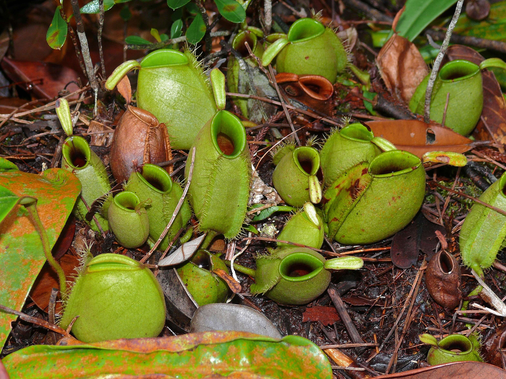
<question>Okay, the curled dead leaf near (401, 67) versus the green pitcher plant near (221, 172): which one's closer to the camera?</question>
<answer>green pitcher plant</answer>
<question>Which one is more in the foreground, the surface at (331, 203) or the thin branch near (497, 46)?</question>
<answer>surface at (331, 203)</answer>
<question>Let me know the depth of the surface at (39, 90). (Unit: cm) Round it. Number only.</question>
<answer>37</answer>
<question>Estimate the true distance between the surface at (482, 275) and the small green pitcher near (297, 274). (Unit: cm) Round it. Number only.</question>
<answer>9</answer>
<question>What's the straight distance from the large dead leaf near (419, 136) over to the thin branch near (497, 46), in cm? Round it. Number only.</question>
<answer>9</answer>
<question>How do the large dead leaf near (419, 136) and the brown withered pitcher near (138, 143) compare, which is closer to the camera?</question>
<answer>brown withered pitcher</answer>
